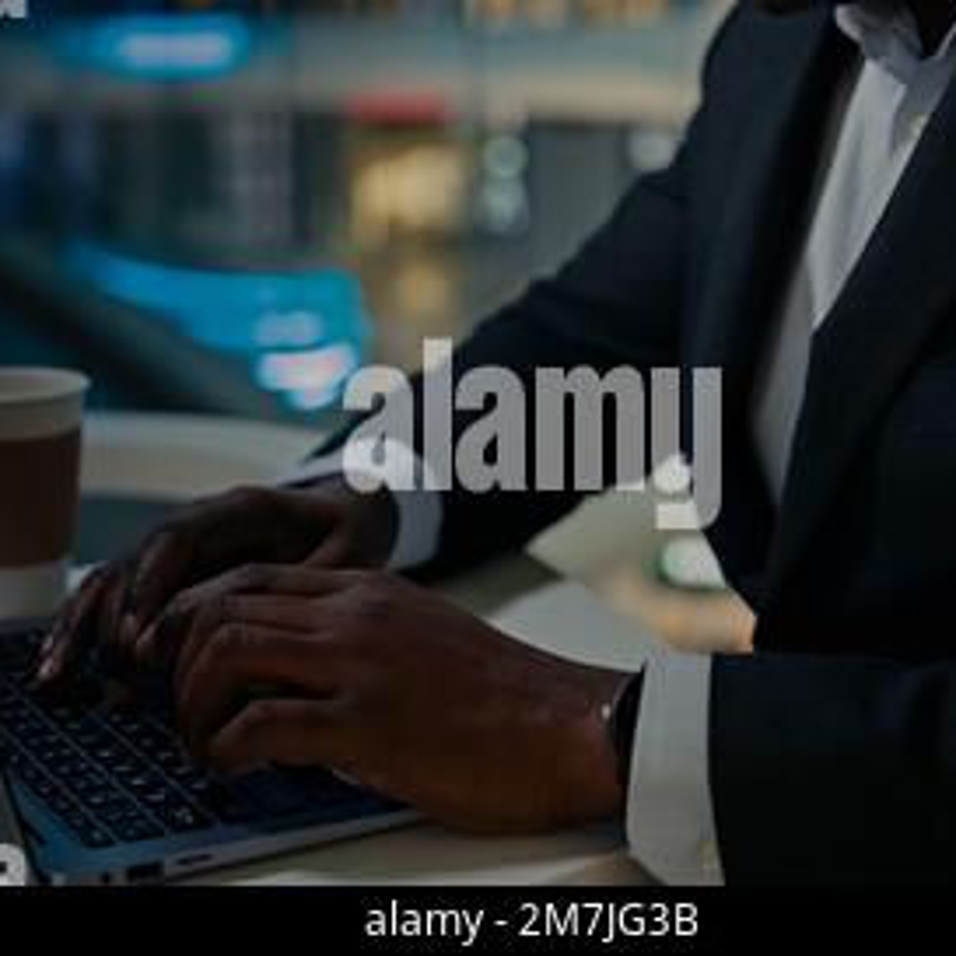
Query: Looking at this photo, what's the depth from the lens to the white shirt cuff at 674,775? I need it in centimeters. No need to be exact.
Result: Around 97cm
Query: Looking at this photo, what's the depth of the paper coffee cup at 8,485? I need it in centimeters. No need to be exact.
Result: Around 122cm
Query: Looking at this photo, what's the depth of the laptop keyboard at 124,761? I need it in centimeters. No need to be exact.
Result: Around 102cm
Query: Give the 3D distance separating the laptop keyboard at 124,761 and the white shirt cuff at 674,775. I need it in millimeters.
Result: Around 205mm
